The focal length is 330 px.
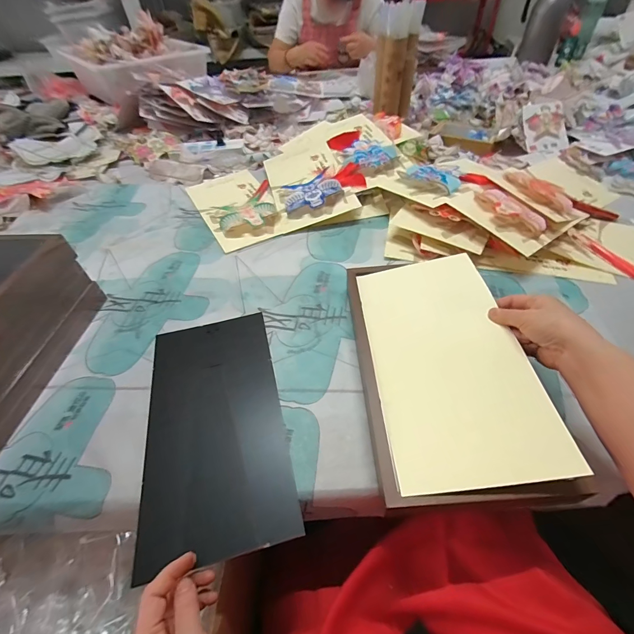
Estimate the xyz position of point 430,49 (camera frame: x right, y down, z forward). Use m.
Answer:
(0.491, -1.152, 1.422)

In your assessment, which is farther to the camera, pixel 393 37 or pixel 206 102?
pixel 206 102

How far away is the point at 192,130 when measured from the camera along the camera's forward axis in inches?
42.17

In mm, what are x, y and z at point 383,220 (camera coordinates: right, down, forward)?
(143, -206, 708)

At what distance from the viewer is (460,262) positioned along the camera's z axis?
502mm

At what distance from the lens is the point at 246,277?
24.14 inches

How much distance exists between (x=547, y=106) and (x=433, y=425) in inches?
41.72

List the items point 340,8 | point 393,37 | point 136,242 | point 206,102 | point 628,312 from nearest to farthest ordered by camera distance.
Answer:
point 628,312
point 136,242
point 393,37
point 206,102
point 340,8

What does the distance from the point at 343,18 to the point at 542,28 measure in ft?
2.838

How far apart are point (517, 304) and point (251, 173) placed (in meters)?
0.756

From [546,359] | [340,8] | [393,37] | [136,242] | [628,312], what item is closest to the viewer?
[546,359]

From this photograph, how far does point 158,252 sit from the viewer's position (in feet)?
2.277

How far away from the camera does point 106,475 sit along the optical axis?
1.298 ft

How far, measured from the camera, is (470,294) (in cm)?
45.7

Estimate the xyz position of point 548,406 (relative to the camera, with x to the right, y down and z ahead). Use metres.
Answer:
(0.242, 0.093, 0.346)

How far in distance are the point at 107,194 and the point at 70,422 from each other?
26.59 inches

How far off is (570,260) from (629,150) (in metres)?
0.508

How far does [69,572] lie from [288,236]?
0.625 metres

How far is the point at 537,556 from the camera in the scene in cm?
37.3

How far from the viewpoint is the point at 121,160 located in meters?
1.014

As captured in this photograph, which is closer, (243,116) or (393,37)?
(393,37)

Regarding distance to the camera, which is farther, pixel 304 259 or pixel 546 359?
pixel 304 259

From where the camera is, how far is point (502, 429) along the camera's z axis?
13.76 inches
